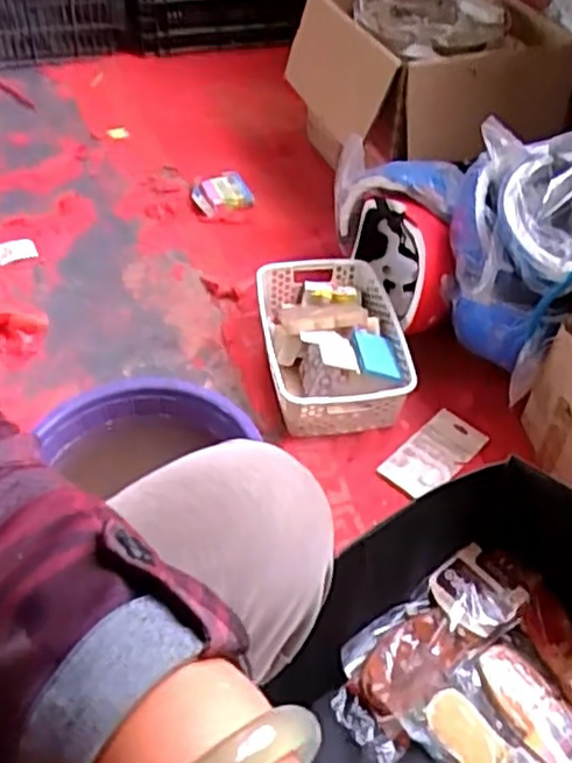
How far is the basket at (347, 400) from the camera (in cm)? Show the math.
Opposite edges: (336, 258), (336, 435)
True size ≈ 26.8 cm
Apparent size = 435 - 258 = 177 px
Focal length ≈ 770 px
Depth = focal length · true size / apparent size = 770 · 26.8 / 177 = 116.6 cm
